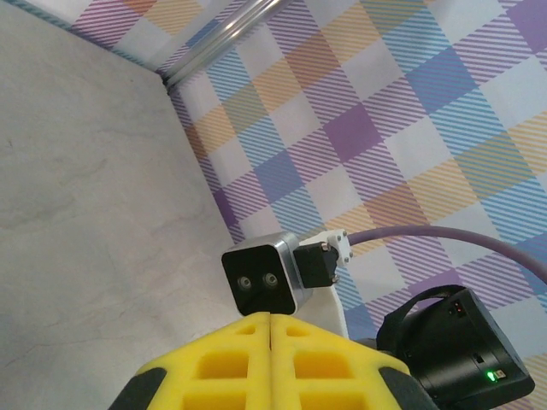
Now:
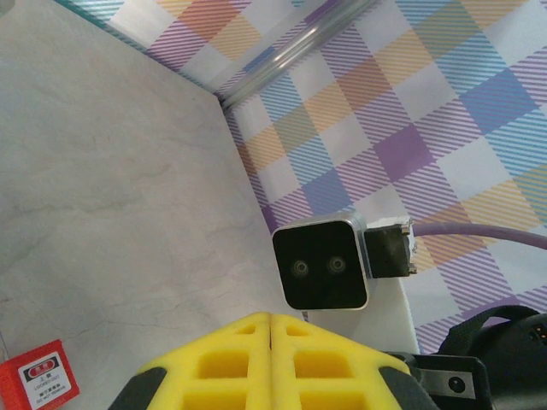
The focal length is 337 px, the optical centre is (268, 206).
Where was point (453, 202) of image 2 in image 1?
[399, 182]
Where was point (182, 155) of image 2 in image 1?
[120, 147]
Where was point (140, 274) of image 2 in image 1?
[77, 287]
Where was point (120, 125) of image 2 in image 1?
[42, 120]
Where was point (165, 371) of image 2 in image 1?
on the gripper
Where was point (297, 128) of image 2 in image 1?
[246, 108]
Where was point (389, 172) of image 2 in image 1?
[339, 152]
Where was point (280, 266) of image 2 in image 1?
moved
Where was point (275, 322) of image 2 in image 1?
on the gripper
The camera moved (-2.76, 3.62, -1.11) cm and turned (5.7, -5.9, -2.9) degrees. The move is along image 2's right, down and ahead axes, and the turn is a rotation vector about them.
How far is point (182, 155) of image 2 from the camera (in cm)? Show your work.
Same point in image 1: (120, 147)
Lens distortion: small
Corrected for the turn = (120, 147) rotated by (-5.7, 5.9, 2.9) degrees = (163, 176)
Shift in y = 176 - 155 = 21 px
Pixels from centre = 176 - 206 = -30 px
Depth = (focal length · move down - pixels from centre · move ahead) / shift = (337 · 3.62 - (-30) · (-1.11)) / 21 = (1219.94 - 33.3) / 21 = 1186.64 / 21 = 56.5 cm
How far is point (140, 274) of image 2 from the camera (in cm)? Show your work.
Same point in image 1: (77, 287)
Lens distortion: small
Corrected for the turn = (77, 287) rotated by (-5.7, 5.9, 2.9) degrees = (112, 309)
Shift in y = 309 - 274 = 35 px
Pixels from centre = 309 - 206 = 103 px
Depth = (focal length · move down - pixels from centre · move ahead) / shift = (337 · 3.62 - 103 · (-1.11)) / 35 = (1219.94 - (-114.33)) / 35 = 1334.27 / 35 = 38.1 cm
